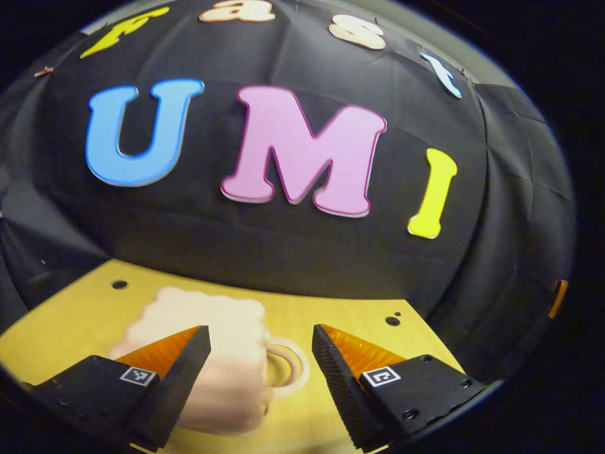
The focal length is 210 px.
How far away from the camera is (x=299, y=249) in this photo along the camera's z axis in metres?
0.524

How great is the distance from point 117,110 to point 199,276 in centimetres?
53.8

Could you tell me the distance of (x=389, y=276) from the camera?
65.1 centimetres

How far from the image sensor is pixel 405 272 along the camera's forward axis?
662 mm

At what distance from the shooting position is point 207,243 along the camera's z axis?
1.544 feet

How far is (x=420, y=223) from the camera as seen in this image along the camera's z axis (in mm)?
579

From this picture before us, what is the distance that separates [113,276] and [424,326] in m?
1.031

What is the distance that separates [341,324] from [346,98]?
65.4cm

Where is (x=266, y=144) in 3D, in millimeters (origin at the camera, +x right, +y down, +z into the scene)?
(-66, -184, 387)

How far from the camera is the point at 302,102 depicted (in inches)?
14.56

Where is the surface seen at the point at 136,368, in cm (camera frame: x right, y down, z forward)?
(-7.0, 7.2, 5.1)

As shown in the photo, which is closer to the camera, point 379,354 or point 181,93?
point 379,354

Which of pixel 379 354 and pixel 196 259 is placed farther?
pixel 196 259

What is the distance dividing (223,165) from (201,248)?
0.774 ft

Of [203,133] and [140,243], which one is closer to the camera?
[203,133]

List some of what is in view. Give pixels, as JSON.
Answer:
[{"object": "yellow wooden table", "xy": [92, 315]}]

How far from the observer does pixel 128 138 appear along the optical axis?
0.948 feet

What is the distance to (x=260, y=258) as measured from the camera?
51.9cm
